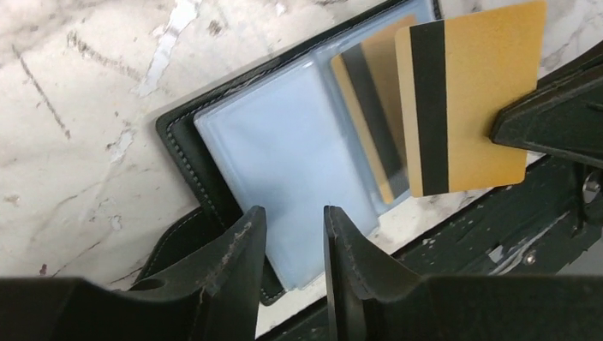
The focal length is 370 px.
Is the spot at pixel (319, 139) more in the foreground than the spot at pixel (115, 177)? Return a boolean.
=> false
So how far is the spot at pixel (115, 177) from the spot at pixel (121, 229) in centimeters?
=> 2.1 centimetres
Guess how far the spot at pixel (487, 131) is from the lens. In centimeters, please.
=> 15.9 centimetres
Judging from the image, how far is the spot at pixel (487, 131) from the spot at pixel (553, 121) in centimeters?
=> 2.5 centimetres
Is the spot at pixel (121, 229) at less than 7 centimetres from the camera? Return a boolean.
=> false
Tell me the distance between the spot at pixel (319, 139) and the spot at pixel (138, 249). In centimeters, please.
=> 8.9 centimetres
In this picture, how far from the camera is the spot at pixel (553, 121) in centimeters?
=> 14.5 centimetres
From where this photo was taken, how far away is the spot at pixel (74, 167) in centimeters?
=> 13.4 centimetres
